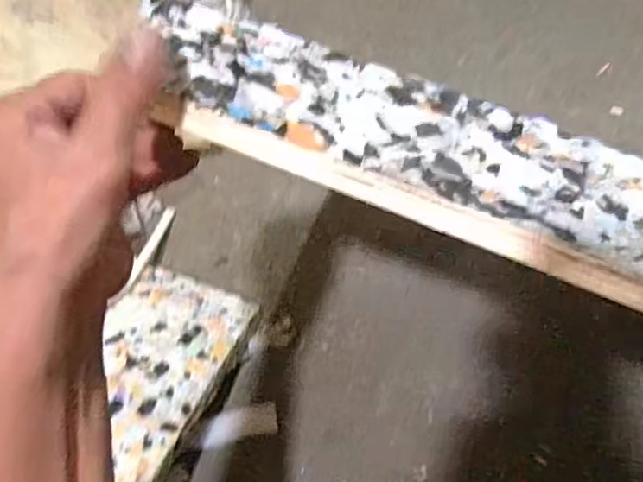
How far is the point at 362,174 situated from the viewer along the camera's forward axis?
0.236m

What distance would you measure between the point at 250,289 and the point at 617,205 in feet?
1.676

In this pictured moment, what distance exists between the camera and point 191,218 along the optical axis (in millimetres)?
719

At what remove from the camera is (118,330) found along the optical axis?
23.25 inches

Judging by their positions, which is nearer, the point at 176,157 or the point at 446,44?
the point at 176,157

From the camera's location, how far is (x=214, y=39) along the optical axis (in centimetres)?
24.2

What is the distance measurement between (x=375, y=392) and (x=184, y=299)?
0.760ft

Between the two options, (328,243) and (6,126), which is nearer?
(6,126)

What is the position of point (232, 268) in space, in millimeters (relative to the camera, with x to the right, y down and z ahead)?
(-102, 31, 682)

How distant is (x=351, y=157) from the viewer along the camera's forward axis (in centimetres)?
23.4

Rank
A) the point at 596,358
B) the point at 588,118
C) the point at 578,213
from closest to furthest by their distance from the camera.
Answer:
1. the point at 578,213
2. the point at 596,358
3. the point at 588,118

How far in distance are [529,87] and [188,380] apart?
0.553 meters

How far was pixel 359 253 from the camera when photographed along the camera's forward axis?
671 mm

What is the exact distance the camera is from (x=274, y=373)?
0.639 meters

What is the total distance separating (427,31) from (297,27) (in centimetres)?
18.6

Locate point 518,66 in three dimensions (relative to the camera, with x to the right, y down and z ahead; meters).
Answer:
(0.273, -0.242, 0.742)

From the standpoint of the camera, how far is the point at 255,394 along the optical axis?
63.5cm

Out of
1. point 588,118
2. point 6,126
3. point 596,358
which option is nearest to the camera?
point 6,126

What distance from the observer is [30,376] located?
8.85 inches

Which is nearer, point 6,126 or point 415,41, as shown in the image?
point 6,126

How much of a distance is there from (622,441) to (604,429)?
0.021m

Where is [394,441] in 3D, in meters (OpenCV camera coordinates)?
(0.079, 0.210, 0.603)

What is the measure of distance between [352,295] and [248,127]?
431 millimetres
